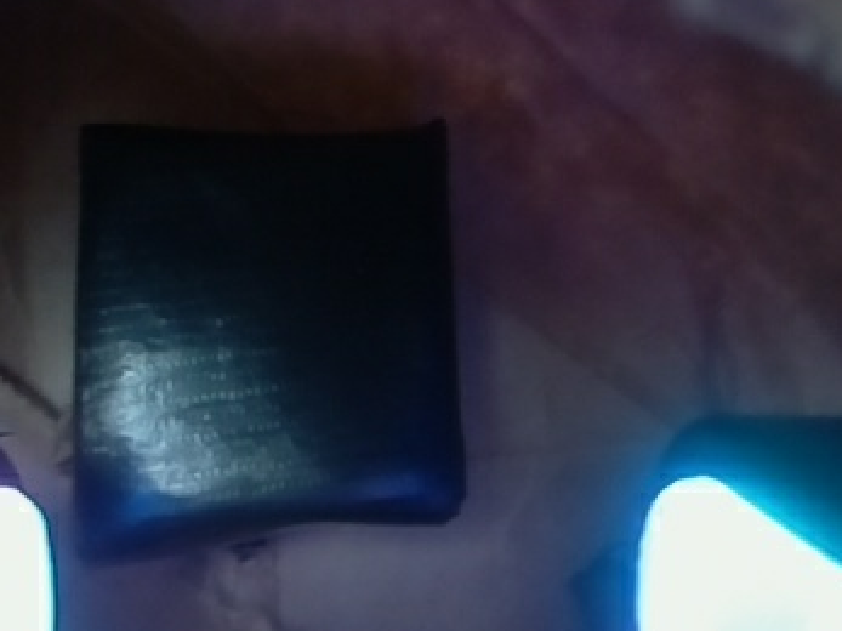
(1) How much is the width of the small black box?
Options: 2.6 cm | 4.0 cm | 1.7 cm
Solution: 4.0 cm
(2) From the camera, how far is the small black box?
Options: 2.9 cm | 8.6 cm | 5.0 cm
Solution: 8.6 cm
